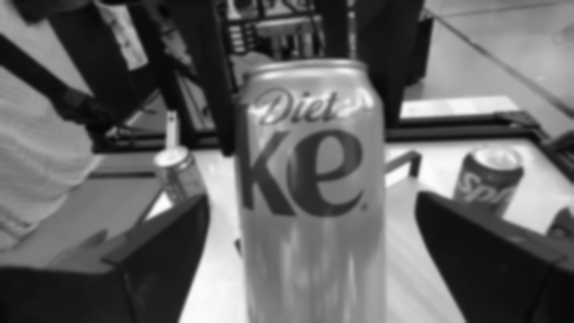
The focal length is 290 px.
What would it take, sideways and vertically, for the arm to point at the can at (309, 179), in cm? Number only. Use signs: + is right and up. [-0.2, 1.4]
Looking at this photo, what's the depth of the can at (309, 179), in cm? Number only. 10.2
